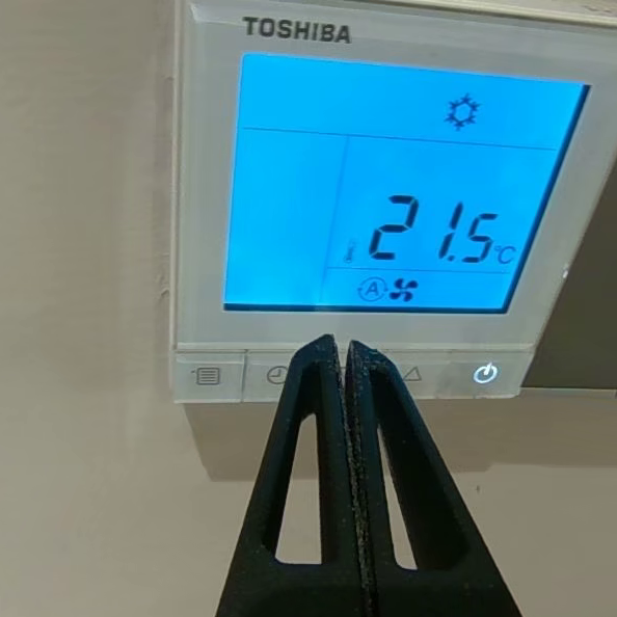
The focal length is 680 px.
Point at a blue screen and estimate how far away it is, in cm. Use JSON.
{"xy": [400, 188], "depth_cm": 13.1}
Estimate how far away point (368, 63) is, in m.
0.115
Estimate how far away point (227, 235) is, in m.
0.131
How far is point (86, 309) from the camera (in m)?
0.155
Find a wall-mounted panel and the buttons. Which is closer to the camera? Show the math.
Wall-mounted panel: pixel (394, 37), depth ≈ 11.3 cm
Buttons: pixel (207, 375), depth ≈ 14.9 cm
Comparison: 11.3 < 14.9
Closer: wall-mounted panel
